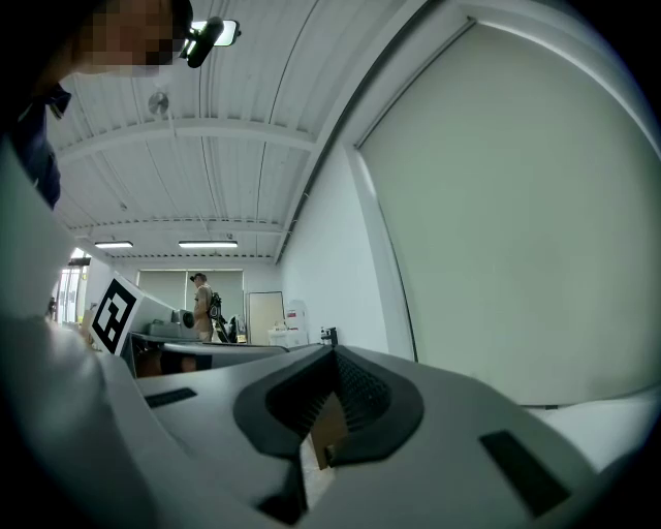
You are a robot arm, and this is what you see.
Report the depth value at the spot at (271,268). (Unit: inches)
190.7 in.
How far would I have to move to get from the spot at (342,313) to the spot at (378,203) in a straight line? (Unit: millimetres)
1003 mm.
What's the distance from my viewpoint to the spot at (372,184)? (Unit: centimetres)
129.0 cm.
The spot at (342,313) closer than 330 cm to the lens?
Yep.
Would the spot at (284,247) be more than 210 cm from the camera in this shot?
Yep.
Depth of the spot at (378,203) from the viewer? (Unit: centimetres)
122.7 cm.
